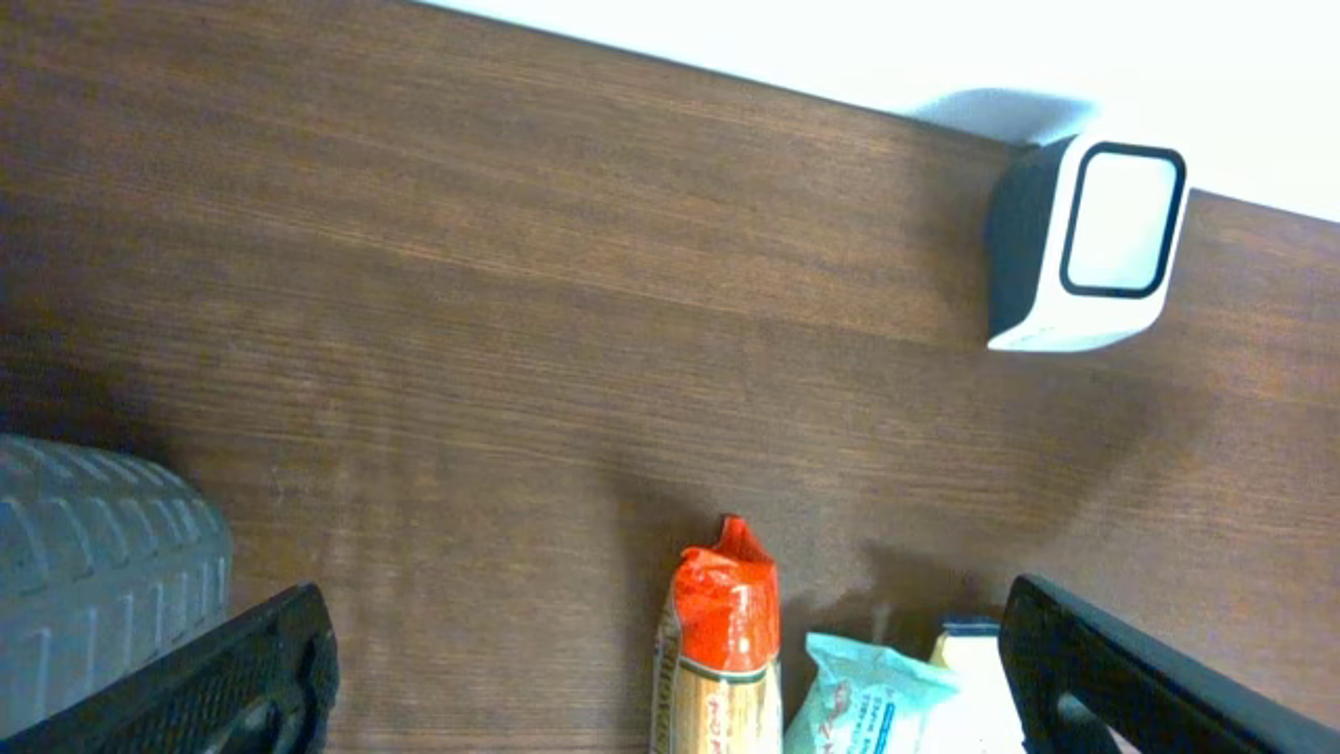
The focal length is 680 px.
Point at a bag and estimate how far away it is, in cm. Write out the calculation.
Pixel: (719, 635)
Edges: (658, 634), (779, 634)
Apparent size = 779 - 658 = 121 px
Physical size ≈ 6.2 cm
Distance = focal length * physical size / apparent size = 680 * 6.2 / 121 = 34.8 cm
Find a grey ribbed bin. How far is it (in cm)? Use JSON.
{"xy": [114, 537], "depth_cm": 23.1}
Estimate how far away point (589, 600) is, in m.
0.38
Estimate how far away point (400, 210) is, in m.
0.38
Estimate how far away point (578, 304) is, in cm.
39.5
